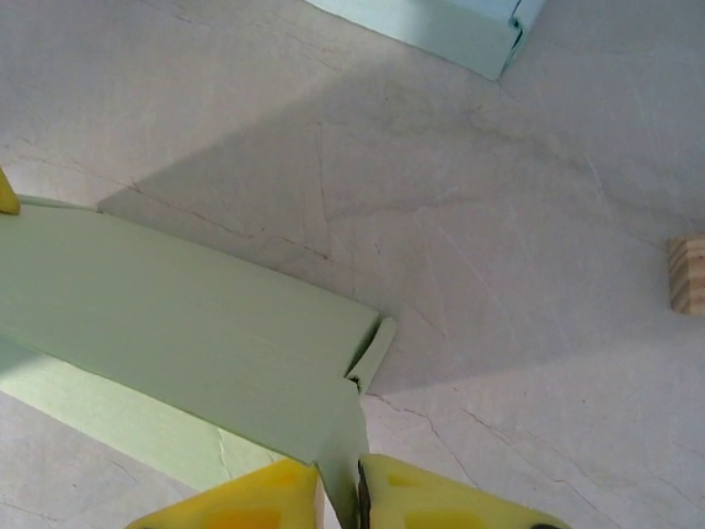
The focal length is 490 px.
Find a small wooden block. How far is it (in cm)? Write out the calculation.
Pixel: (700, 258)
Endpoints: (700, 235), (700, 314)
Span in pixels = 314 - 235 = 79 px
True span ~ 2.9 cm
Distance from the camera = focal length * true span / span in pixels = 490 * 2.9 / 79 = 18.0 cm
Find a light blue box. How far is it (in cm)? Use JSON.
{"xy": [476, 33], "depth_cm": 16.8}
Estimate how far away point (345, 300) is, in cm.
20.7
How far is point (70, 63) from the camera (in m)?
0.231
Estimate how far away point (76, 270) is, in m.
0.131
